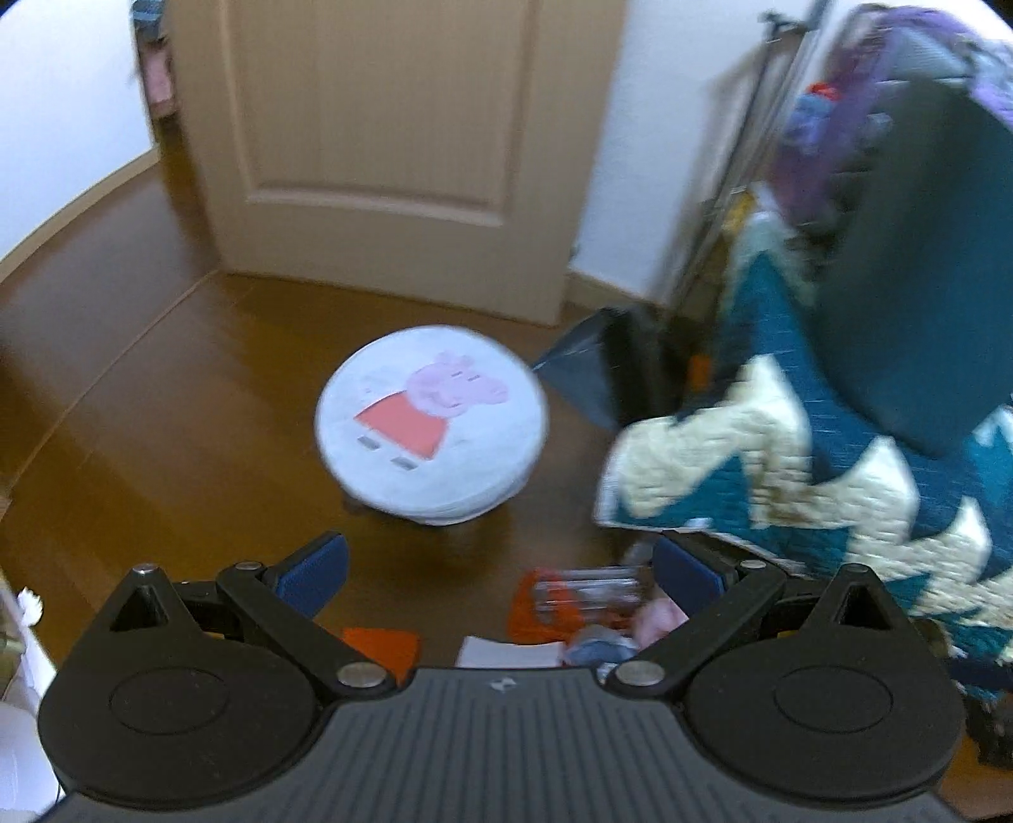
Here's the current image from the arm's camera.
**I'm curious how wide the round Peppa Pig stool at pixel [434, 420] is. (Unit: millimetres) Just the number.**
279

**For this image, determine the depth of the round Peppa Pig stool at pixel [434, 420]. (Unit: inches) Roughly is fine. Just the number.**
22

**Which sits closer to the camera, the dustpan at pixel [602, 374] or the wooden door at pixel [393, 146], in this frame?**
wooden door

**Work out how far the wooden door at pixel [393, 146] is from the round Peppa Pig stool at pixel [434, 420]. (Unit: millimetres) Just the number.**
482

